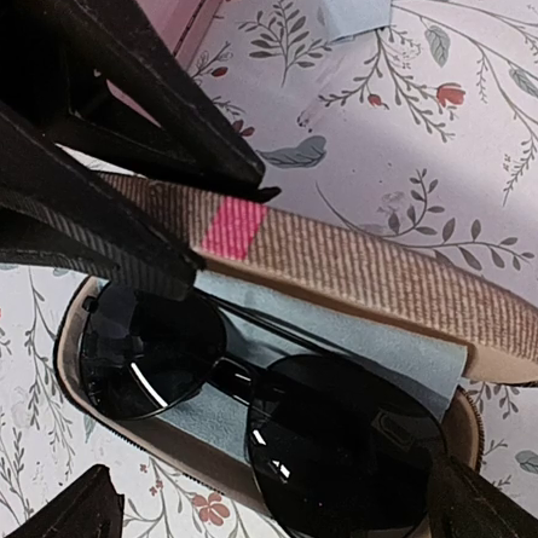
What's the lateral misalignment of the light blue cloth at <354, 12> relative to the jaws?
35 millimeters to the right or so.
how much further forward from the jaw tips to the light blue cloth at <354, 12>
About 118 millimeters, forward only.
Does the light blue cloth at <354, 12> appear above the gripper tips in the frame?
Yes.
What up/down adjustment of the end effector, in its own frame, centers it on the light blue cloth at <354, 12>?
Approximately 125 millimeters up.
